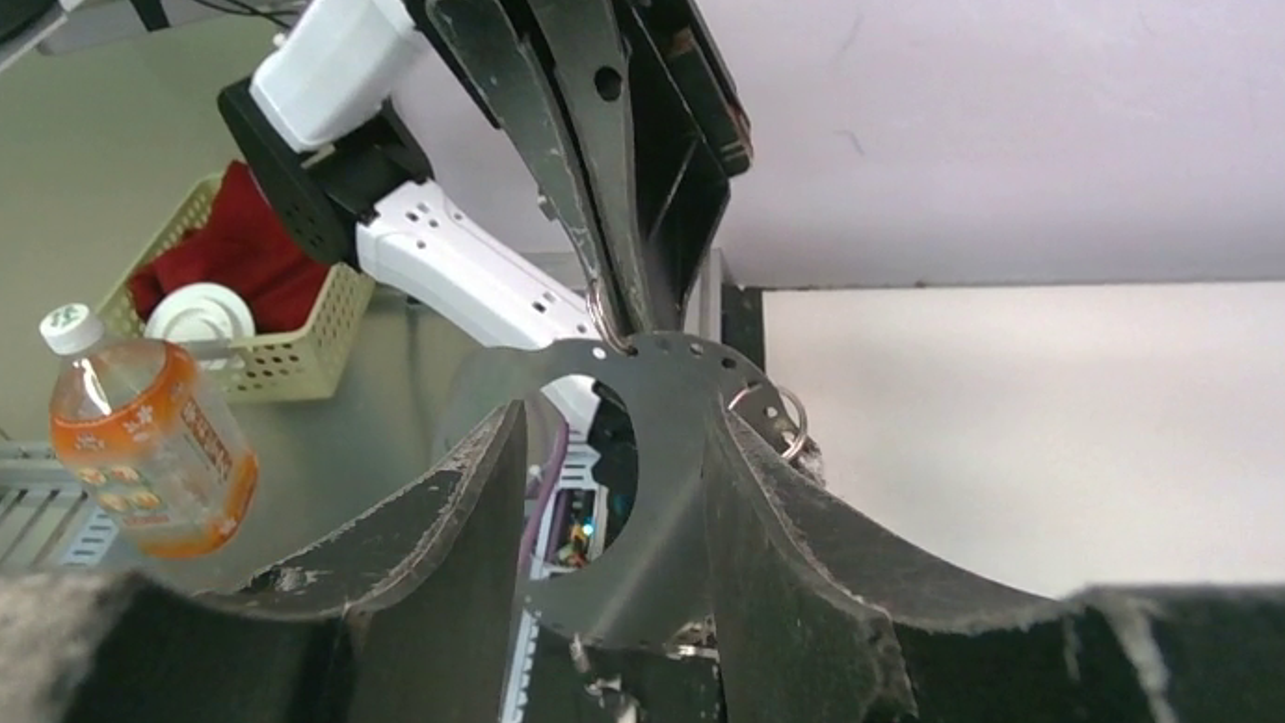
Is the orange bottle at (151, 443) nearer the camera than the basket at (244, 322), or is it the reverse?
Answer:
the orange bottle
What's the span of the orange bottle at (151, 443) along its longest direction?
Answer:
about 19.6 centimeters
